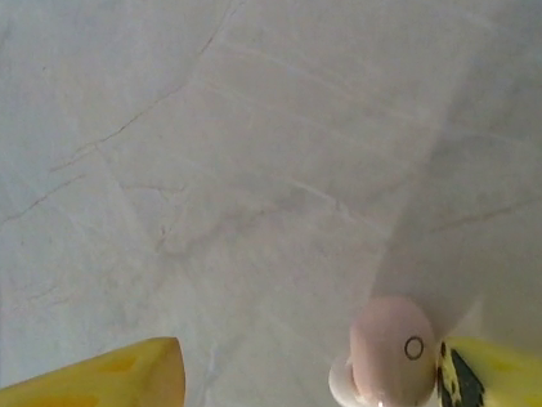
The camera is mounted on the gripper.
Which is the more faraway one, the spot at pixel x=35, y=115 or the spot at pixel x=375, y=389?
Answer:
the spot at pixel x=35, y=115
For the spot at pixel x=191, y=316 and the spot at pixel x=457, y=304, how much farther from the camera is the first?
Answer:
1.9 in
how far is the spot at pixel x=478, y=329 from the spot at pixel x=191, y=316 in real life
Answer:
3.1 in
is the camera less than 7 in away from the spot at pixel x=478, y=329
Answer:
yes
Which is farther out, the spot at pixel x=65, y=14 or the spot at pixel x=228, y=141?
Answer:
the spot at pixel x=65, y=14
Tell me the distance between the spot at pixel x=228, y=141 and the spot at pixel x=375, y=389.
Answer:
2.6 in
